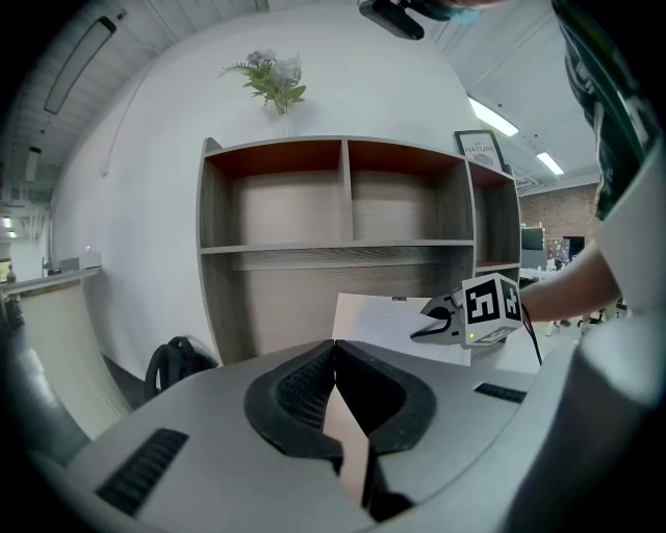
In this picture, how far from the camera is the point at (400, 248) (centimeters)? 41.7 cm
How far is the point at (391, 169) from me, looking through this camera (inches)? 15.4 in
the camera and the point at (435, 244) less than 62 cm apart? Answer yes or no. yes
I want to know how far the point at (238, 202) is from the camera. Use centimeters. 39.0 cm
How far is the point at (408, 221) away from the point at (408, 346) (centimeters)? 33.8 cm
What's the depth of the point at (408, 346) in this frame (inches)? 12.2 in
